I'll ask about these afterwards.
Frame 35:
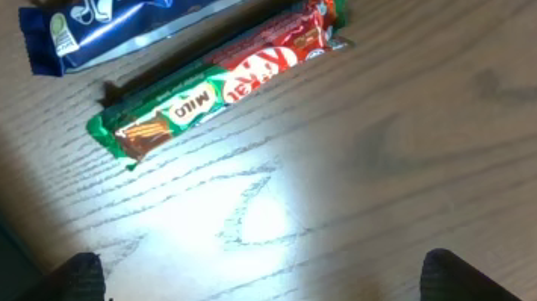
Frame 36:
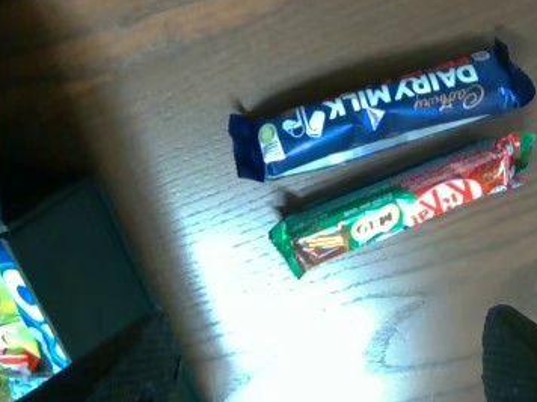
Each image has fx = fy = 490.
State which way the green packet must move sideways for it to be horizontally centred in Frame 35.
right
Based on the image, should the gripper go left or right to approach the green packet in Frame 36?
right
